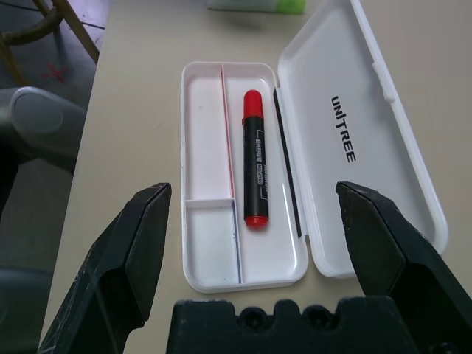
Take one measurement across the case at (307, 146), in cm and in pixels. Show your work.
Real size ≈ 16.0 cm
Opposite edges: (181, 180), (407, 120)
Apparent size = √((407 - 181)² + (180 - 120)²) = 234 px
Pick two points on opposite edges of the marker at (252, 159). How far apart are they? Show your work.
Real size ≈ 1.6 cm
Opposite edges: (244, 159), (264, 159)
Apparent size = 264 - 244 = 20 px
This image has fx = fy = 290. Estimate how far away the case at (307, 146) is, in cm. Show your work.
Distance from the camera = focal length × real size / apparent size = 290 × 16.0 / 234 = 19.8 cm
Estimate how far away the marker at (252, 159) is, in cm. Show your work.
Distance from the camera = focal length × real size / apparent size = 290 × 1.6 / 20 = 23.2 cm
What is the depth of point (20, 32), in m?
1.21
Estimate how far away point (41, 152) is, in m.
0.39
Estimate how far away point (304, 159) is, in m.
0.24
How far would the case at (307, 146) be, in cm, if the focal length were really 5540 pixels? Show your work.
Distance from the camera = focal length × real size / apparent size = 5540 × 16.0 / 234 = 378.8 cm
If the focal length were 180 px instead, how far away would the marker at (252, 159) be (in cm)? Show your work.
Distance from the camera = focal length × real size / apparent size = 180 × 1.6 / 20 = 14.4 cm
